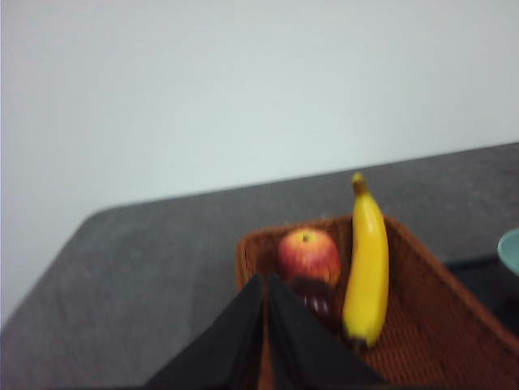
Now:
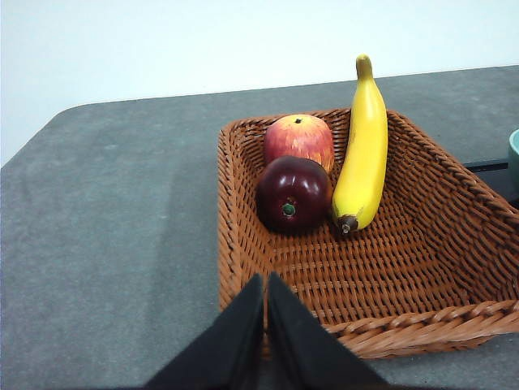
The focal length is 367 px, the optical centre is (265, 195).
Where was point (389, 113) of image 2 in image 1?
[388, 222]
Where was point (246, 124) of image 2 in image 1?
[260, 238]
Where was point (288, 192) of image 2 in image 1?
hidden
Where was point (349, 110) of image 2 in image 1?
[350, 221]
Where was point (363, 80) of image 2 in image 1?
[360, 196]
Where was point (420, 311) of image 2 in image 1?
out of view
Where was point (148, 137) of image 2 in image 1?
[169, 241]
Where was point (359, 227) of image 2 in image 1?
[369, 347]
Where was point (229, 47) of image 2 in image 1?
[239, 149]
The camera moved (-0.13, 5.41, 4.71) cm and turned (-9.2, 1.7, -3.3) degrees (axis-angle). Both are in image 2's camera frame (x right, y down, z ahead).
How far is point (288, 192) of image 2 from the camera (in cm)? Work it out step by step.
In image 1: hidden, so can't triangulate
Estimated depth ≈ 28.9 cm
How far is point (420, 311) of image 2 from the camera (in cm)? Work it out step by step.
In image 1: out of view, so can't triangulate
Estimated depth ≈ 24.6 cm
